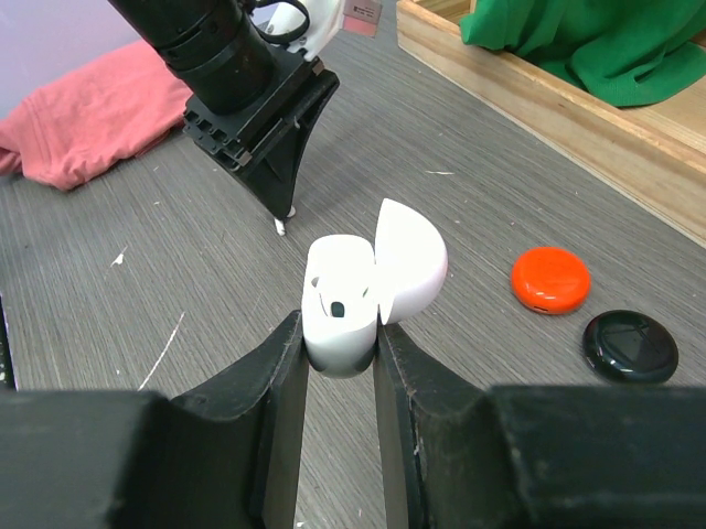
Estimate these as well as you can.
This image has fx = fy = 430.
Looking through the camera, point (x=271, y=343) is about 11cm away.
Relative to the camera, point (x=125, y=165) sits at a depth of 46cm.
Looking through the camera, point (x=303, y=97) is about 29cm away.
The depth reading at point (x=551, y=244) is 32cm.
